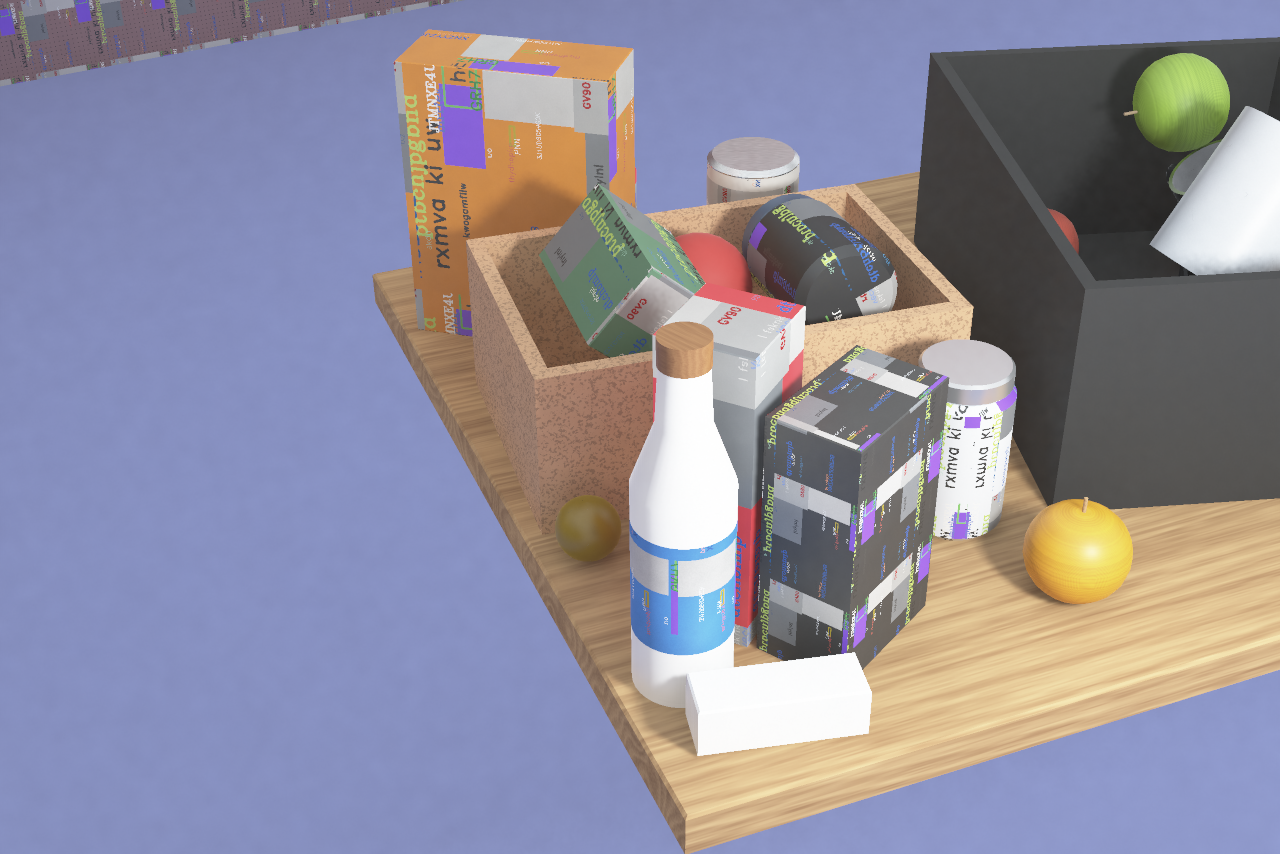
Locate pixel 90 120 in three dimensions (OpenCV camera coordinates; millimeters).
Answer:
(-1249, -697, 3906)

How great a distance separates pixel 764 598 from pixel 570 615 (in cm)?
12.9

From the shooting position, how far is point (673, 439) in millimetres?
908

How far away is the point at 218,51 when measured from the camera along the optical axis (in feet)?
13.978

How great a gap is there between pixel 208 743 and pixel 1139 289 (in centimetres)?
152.1

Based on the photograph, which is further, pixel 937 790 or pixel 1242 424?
pixel 937 790

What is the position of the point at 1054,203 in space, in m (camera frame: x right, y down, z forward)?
(0.353, -0.190, 1.463)

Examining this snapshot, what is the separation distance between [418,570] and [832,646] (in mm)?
1578

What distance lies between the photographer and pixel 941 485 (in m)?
1.096

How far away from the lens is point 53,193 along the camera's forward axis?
3586mm

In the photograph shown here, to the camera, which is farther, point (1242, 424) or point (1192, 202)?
point (1192, 202)

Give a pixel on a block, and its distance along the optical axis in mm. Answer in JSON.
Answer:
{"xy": [777, 703], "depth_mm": 947}

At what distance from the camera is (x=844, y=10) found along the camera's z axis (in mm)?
4468

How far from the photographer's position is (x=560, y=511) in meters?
1.097

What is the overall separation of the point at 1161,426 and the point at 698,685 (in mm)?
374

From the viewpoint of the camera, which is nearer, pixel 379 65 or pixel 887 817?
pixel 887 817

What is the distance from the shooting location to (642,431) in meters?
1.112

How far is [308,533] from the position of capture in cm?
258.6
